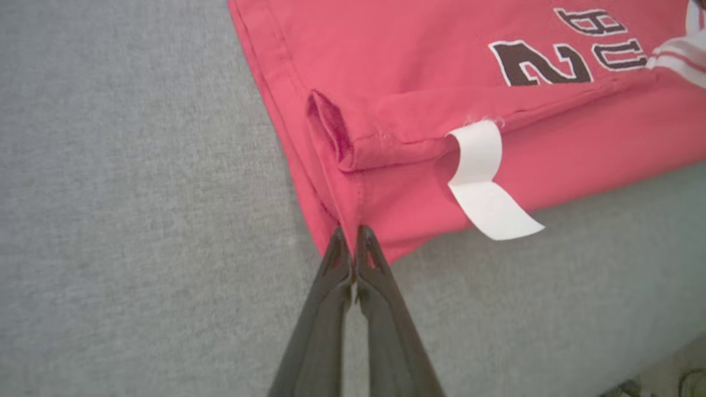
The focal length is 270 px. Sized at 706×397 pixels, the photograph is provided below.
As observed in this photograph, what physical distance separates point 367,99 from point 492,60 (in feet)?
0.324

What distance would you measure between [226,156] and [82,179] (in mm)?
63

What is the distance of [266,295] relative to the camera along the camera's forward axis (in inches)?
4.73

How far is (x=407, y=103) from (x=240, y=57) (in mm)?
92

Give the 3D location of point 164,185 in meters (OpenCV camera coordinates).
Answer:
(-0.086, -0.011, 0.120)

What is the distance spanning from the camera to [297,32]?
0.146 meters

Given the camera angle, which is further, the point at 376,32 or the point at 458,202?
the point at 376,32

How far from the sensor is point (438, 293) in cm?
13.7

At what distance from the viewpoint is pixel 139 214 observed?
0.116m

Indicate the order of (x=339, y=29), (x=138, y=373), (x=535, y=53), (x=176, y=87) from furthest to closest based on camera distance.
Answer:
(x=535, y=53), (x=339, y=29), (x=176, y=87), (x=138, y=373)

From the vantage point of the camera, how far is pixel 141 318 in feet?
0.358

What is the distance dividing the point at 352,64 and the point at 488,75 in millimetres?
87

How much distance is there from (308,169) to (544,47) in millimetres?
192

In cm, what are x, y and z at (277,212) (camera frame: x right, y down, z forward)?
(-3.6, 0.1, 12.7)

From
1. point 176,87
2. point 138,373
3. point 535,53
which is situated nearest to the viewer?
point 138,373

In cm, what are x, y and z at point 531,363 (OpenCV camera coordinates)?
(10.1, 8.7, 14.8)

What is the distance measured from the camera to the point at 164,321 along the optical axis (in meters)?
0.111

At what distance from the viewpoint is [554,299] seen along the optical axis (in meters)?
0.153

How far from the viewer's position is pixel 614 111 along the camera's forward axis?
176mm

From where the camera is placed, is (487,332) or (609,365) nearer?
(487,332)

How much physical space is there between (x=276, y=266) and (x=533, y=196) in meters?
0.138

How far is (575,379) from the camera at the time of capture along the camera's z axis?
0.513ft

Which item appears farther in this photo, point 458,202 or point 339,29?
point 339,29
